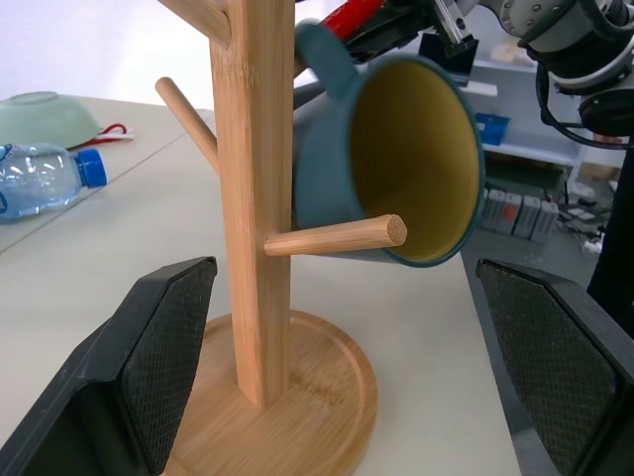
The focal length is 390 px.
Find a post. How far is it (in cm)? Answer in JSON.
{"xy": [254, 68], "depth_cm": 12.4}
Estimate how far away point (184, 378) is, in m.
0.080
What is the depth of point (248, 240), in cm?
15.3
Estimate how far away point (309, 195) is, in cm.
15.4
